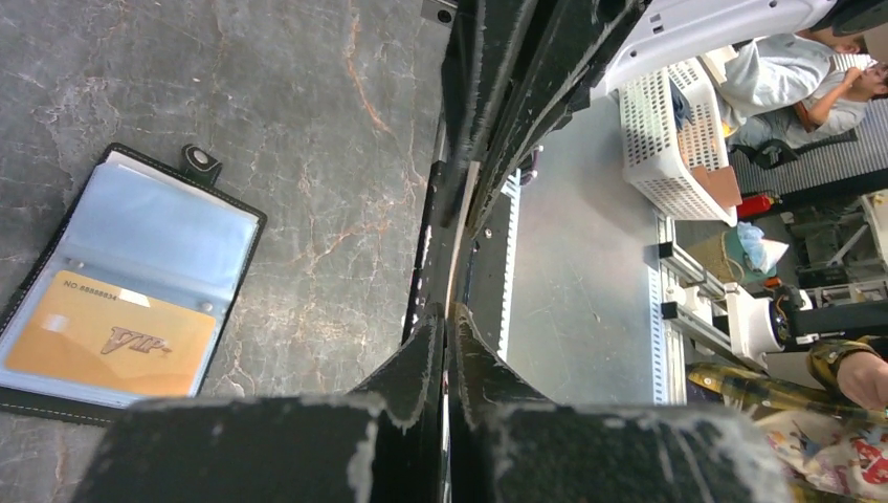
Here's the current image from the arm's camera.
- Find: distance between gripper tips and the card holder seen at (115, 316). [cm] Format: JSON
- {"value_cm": 21.9}
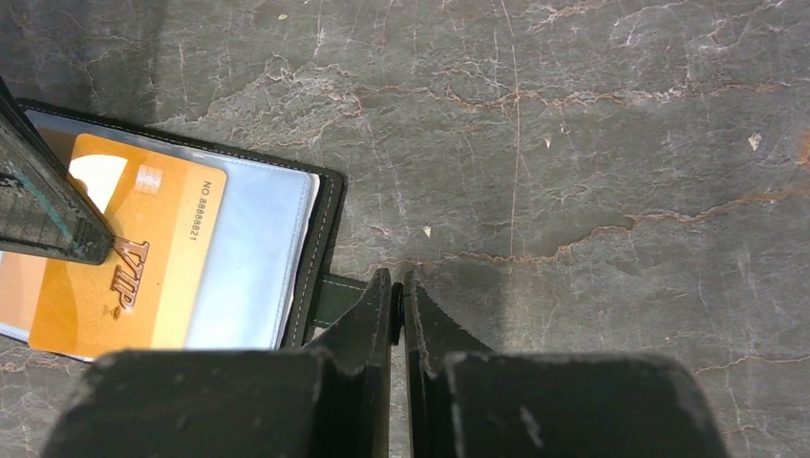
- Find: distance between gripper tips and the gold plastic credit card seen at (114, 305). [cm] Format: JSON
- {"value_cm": 11.6}
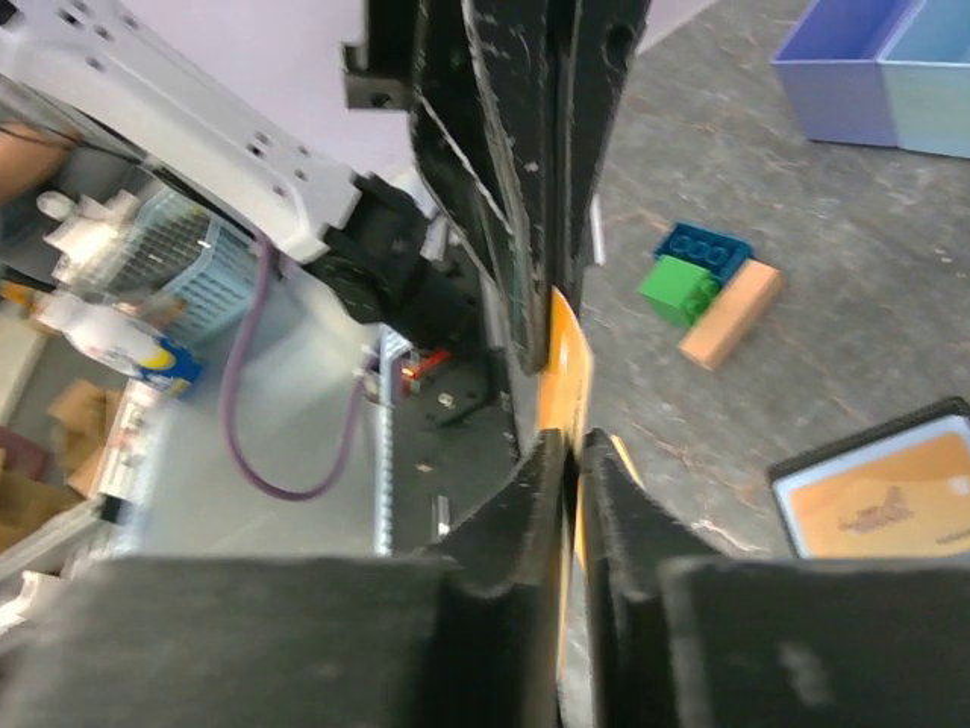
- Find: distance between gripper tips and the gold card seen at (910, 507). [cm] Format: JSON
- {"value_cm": 22.7}
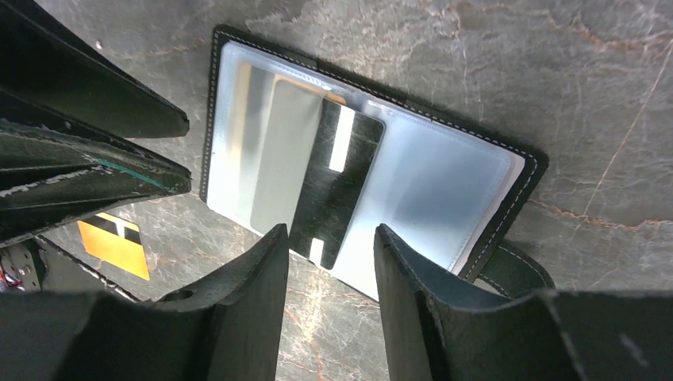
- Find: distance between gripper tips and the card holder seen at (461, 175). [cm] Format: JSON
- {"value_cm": 5.8}
